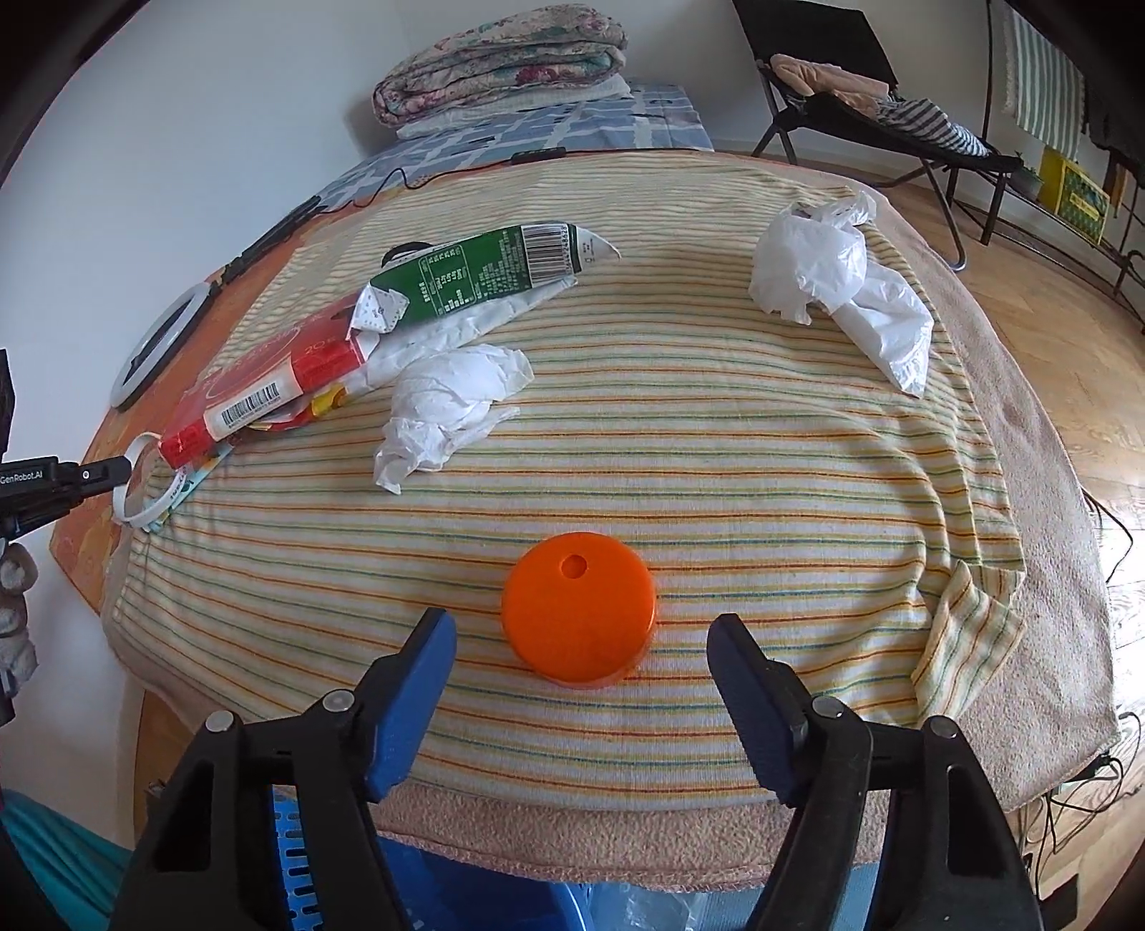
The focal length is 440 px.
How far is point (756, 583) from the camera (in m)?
0.135
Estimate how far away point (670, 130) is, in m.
0.520
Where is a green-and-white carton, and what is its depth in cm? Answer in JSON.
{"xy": [487, 269], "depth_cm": 19.7}
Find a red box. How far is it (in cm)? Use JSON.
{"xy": [265, 387], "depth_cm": 18.0}
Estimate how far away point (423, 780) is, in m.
0.117
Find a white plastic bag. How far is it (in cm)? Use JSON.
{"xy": [845, 280], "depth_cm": 16.4}
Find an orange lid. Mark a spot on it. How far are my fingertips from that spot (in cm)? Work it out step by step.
Where the fingertips would meet: at (579, 618), depth ≈ 12.9 cm
Orange lid: at (578, 616), depth ≈ 11.8 cm
Ahead = object depth - fingertip depth = 11.8 - 12.9 = -1.1 cm
Right of the fingertips ≈ 0.0 cm
Down from the fingertips ≈ -0.4 cm
Straight-line distance = √(ahead² + right² + down²) = √((-1.1)² + 0.0² + (-0.4)²) = 1.2 cm
